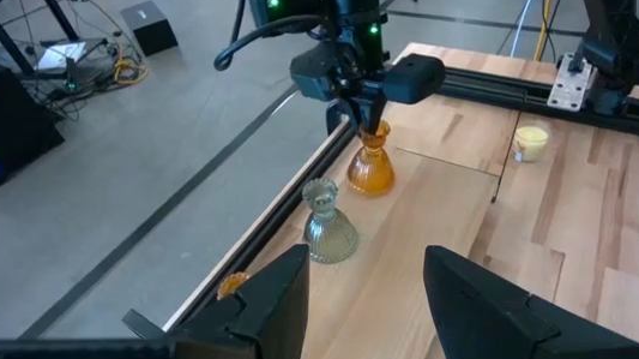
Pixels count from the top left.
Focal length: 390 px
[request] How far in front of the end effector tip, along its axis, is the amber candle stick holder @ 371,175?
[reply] The amber candle stick holder @ 371,175 is 407 mm ahead.
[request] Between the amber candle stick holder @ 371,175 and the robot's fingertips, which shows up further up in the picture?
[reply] In the picture, the amber candle stick holder @ 371,175 appears further up.
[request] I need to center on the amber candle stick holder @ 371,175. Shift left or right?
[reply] Easy: right.
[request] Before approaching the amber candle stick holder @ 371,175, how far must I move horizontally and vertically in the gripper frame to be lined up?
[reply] In the gripper's own frame, pointing the fingers straight at the amber candle stick holder @ 371,175 calls for a shift of 40 mm right and 102 mm down.
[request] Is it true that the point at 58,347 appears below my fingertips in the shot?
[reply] Yes.
